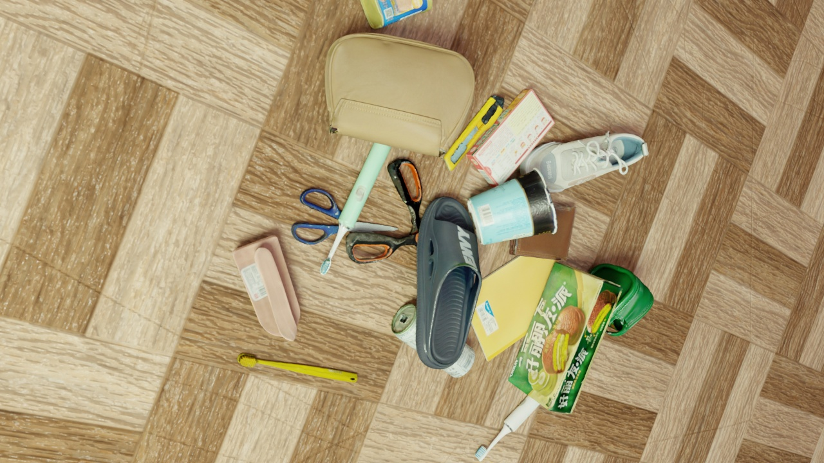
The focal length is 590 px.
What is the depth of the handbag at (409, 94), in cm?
81.6
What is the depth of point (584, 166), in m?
0.974
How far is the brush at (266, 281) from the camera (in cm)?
81.4
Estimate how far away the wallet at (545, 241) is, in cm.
102.8
